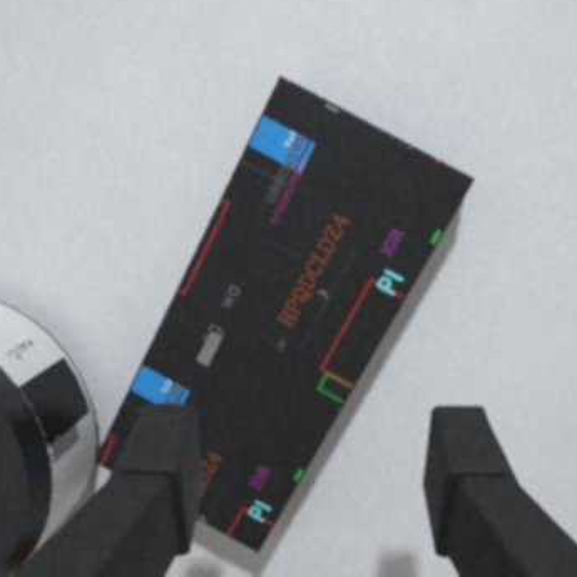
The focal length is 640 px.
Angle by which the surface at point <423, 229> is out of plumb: 90°
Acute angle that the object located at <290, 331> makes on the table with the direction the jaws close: 63°
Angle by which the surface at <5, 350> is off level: 90°
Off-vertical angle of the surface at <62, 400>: 0°
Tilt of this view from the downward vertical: 17°
